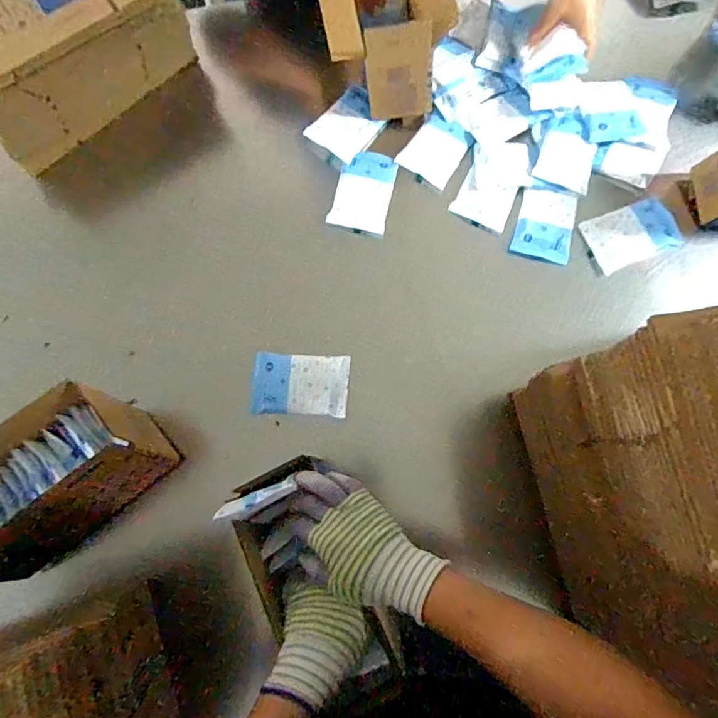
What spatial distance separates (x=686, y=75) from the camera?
940 mm

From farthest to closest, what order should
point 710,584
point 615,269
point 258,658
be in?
point 615,269, point 258,658, point 710,584

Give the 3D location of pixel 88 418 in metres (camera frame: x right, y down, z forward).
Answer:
(-0.321, 0.071, 0.587)

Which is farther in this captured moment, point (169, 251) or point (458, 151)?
point (169, 251)

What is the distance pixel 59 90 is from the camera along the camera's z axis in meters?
0.74

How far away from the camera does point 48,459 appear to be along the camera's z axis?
0.60 meters

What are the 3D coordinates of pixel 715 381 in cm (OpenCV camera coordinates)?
(25.4, 1.6, 35.2)

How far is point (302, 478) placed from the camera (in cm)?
52.3

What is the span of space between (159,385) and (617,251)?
1.00 metres

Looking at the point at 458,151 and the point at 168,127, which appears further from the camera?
the point at 168,127

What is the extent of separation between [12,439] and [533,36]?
0.96 m

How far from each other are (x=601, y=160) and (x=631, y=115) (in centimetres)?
8.7

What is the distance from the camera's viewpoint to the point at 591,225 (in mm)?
774

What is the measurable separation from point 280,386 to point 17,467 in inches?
12.94

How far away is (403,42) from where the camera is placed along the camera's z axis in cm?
67.2

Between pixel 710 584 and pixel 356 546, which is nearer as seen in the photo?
pixel 710 584

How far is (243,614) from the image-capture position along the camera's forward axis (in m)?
0.50

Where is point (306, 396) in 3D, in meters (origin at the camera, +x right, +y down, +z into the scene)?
(-0.075, 0.053, 0.707)

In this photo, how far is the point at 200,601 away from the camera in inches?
19.46

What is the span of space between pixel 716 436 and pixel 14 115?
964 mm

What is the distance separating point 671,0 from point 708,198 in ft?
1.45

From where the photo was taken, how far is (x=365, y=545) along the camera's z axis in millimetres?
486

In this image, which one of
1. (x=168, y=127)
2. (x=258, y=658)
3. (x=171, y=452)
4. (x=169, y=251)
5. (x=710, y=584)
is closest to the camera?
(x=710, y=584)
